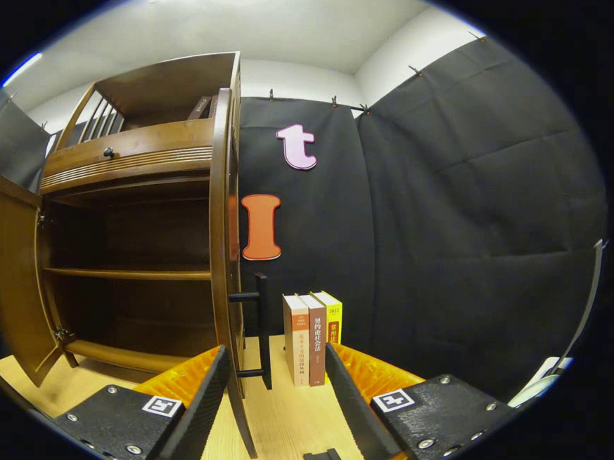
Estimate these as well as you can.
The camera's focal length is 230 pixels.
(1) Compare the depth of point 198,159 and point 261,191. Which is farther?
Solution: Point 261,191
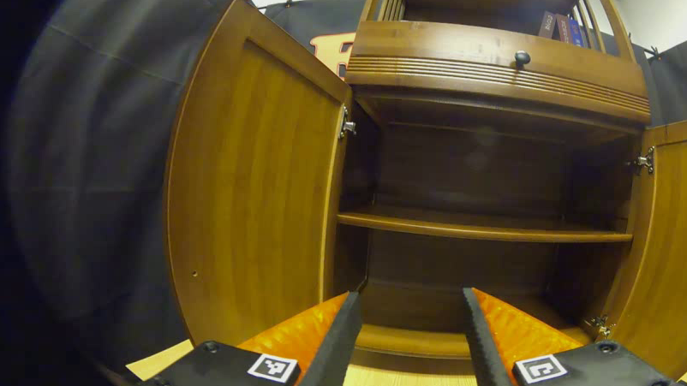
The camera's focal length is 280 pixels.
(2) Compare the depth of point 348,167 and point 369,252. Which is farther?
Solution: Point 369,252
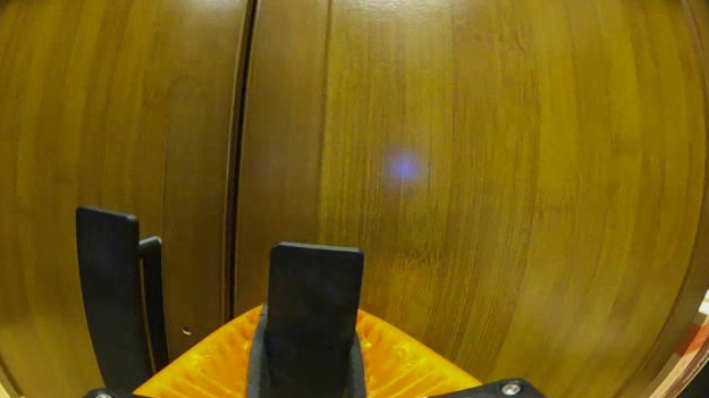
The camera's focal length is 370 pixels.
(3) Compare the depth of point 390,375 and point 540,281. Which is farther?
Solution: Point 540,281
